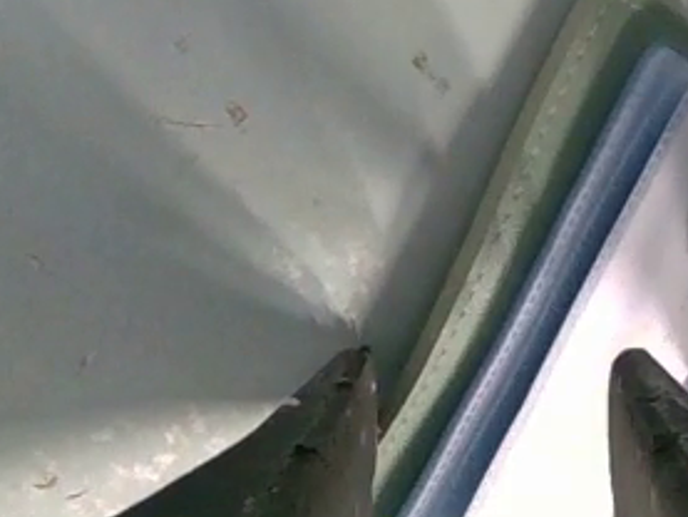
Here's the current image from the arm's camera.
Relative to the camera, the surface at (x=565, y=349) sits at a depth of 168 mm.
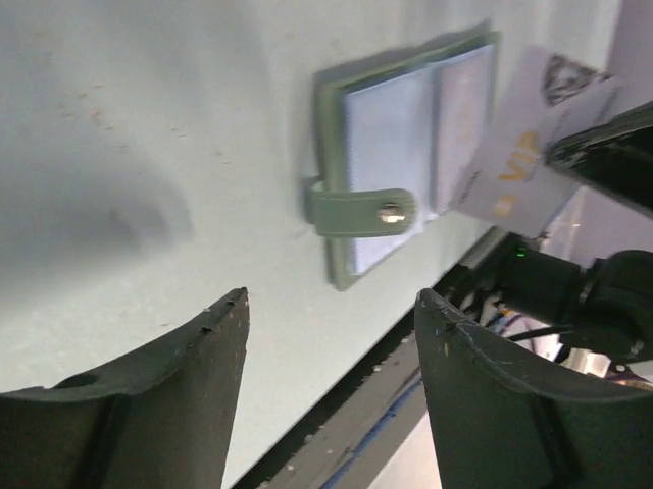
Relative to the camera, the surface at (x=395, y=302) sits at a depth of 291 mm.
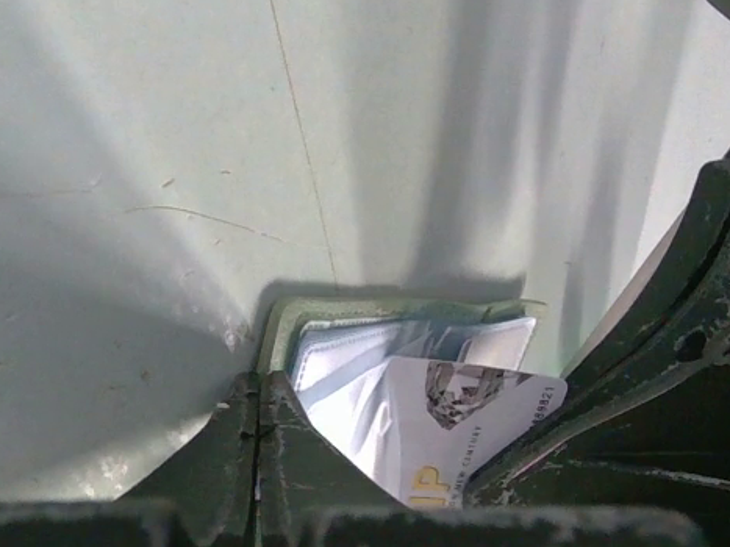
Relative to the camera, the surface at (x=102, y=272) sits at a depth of 107 mm.
